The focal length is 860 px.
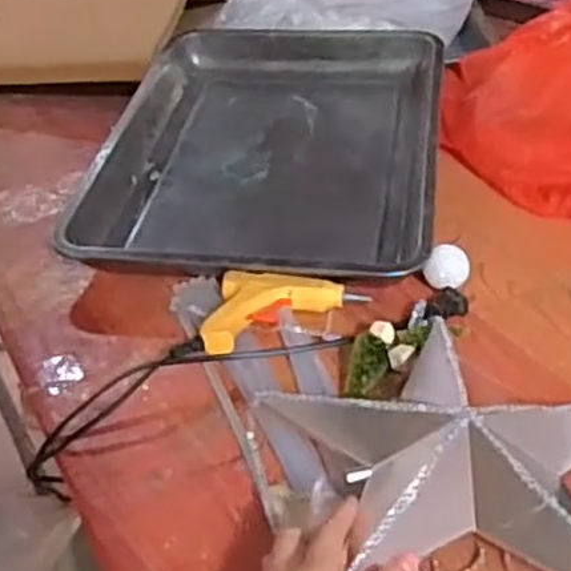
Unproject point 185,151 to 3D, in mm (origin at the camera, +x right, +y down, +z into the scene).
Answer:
(-109, -148, 931)

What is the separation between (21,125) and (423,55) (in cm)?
51.0

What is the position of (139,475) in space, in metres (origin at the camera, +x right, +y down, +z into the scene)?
(-0.098, 0.127, 0.590)

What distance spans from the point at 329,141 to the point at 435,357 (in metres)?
0.381

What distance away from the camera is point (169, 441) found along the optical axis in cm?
61.7

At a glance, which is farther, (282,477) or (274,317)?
(274,317)

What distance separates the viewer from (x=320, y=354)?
2.194ft

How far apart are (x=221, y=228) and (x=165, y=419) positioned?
0.247 meters

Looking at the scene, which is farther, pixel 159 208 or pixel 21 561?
pixel 159 208

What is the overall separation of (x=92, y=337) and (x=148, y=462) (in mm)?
149

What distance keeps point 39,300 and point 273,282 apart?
0.689ft

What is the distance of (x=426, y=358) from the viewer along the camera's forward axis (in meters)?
0.622

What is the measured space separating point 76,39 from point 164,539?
2.636ft

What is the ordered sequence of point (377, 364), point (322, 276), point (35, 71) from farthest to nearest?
1. point (35, 71)
2. point (322, 276)
3. point (377, 364)

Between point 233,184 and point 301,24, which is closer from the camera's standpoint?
point 233,184

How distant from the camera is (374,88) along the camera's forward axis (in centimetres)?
100.4

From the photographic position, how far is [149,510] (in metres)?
0.563

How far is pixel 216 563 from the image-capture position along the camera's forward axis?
0.528 metres

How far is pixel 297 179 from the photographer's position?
0.884 m

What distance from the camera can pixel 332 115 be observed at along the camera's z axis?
966 mm

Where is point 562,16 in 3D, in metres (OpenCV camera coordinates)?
(0.326, -0.317, 0.980)

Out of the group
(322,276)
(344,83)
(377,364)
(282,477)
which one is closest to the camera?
(282,477)

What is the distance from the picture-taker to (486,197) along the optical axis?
0.855 metres
